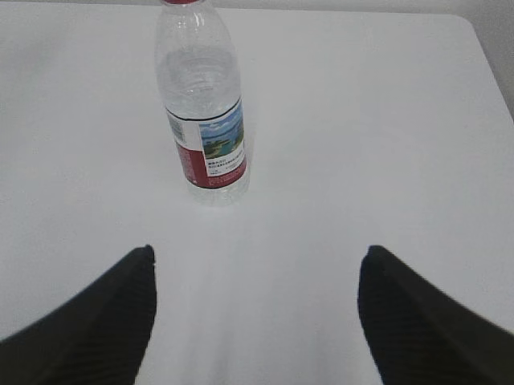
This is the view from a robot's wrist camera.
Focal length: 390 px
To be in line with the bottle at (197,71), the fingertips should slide 37mm left.
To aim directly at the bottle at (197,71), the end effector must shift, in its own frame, up.
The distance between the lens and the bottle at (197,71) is 276mm.
